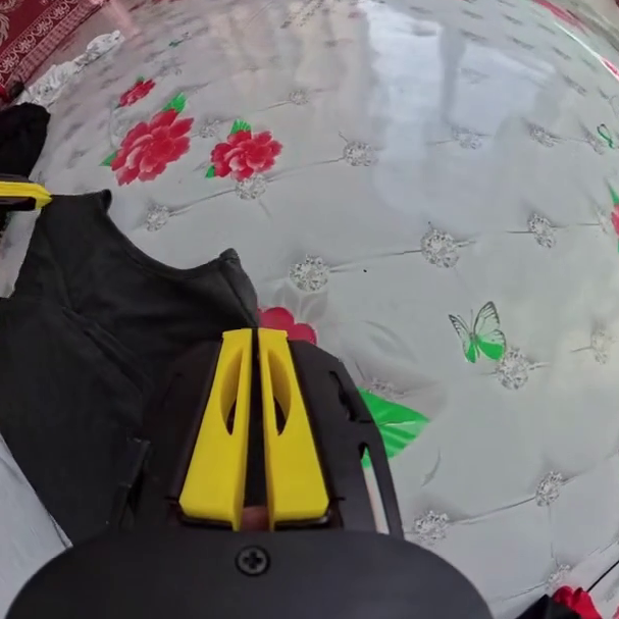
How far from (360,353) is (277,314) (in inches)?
3.09

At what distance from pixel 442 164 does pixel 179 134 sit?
325mm

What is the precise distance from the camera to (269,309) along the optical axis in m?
0.25

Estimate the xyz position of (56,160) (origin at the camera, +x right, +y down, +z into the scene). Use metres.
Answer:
(-0.482, -0.328, 0.384)

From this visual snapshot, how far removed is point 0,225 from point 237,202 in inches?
22.66

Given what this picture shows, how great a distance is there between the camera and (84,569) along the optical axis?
2.7 centimetres

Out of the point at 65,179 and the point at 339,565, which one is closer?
the point at 339,565

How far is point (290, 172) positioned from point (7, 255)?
56.5cm

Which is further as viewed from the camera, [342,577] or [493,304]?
[493,304]

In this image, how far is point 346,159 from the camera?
281 mm

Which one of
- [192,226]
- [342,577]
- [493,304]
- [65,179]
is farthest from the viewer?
[65,179]

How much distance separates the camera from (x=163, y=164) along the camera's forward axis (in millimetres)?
318

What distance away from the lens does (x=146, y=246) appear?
28.9cm

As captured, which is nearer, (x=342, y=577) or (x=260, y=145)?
(x=342, y=577)

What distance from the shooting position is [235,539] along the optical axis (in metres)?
0.04

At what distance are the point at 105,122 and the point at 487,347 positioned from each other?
65.2 cm

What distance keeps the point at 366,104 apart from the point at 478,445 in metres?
0.36

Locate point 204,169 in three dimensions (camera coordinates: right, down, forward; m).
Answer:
(-0.116, -0.169, 0.303)

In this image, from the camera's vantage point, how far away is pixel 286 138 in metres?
0.30

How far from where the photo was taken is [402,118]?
286 millimetres

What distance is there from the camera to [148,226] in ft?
0.97

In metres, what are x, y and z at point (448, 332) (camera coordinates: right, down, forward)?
(0.116, 0.017, 0.229)

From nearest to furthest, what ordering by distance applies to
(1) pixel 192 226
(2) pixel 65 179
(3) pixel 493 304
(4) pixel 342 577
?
(4) pixel 342 577 < (3) pixel 493 304 < (1) pixel 192 226 < (2) pixel 65 179
